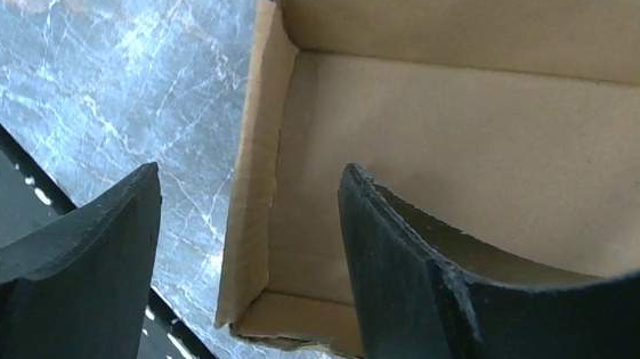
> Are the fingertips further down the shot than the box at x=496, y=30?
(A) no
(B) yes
B
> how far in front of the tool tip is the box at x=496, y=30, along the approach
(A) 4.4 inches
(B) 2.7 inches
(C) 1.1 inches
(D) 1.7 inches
C
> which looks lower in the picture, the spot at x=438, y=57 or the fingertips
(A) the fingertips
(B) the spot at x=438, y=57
A
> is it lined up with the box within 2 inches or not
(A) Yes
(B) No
B
